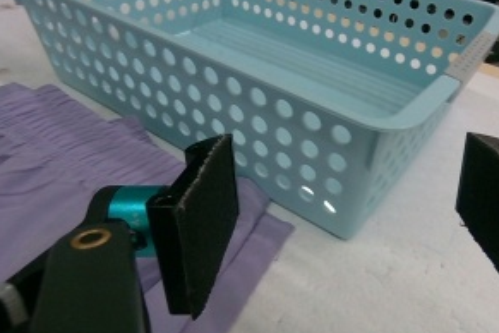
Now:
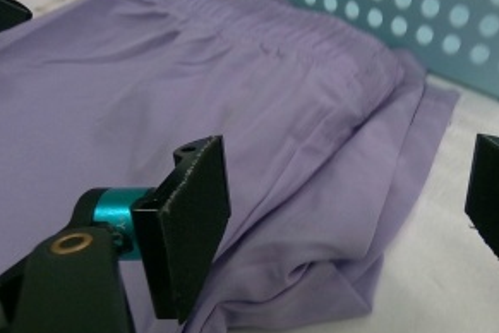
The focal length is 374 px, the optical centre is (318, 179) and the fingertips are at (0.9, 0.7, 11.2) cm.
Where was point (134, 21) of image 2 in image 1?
out of view
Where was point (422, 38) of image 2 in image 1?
[260, 172]
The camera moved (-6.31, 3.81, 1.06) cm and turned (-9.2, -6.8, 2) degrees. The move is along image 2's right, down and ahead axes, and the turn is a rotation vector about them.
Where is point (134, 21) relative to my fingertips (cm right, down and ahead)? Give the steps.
Match in image 1: out of view, so can't triangulate
Depth ≈ 19.8 cm
Right of the camera = (x - centre x) × depth / focal length = (134 - 318) × 19.8 / 374 = -9.7 cm
Down from the camera = (y - centre y) × depth / focal length = (21 - 179) × 19.8 / 374 = -8.4 cm
From the fingertips = (right, down, depth) - fingertips = (-9.7, -8.4, 19.8) - (0.9, 0.7, 11.2) = (-10.6, -9.1, 8.6) cm
If I closed now, would that point be between the fingertips? no
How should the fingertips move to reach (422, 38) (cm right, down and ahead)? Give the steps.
Match in image 1: (260, 172)
Lens distortion: small
Without the rotation = (260, 172) rotated by (9.2, 6.8, -2) degrees = (303, 113)
Shift in x = 303 - 422 = -119 px
Pixels from centre = 303 - 318 = -15 px
Depth = (focal length × move right - pixels from centre × move ahead) / shift = (374 × (-6.31) - (-15) × 1.06) / (-119) = (-2359.94 - (-15.9)) / (-119) = -2344.04 / (-119) = 19.7 cm
Right of the camera = (x - centre x) × depth / focal length = (422 - 318) × 19.7 / 374 = 5.5 cm
Down from the camera = (y - centre y) × depth / focal length = (38 - 179) × 19.7 / 374 = -7.4 cm
From the fingertips = (right, down, depth) - fingertips = (5.5, -7.4, 19.7) - (0.9, 0.7, 11.2) = (4.6, -8.1, 8.5) cm
If I closed now, would that point be between the fingertips? no
